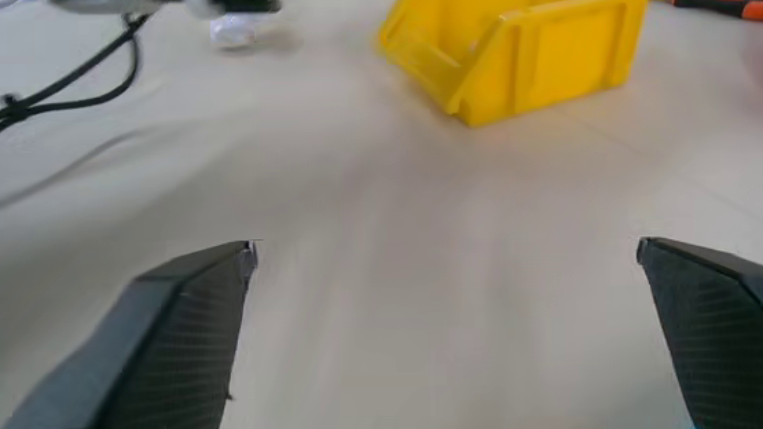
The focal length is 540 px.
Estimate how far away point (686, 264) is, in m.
0.087
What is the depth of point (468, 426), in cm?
21.1
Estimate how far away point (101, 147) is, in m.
0.363
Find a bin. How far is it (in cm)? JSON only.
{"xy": [507, 36], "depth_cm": 34.8}
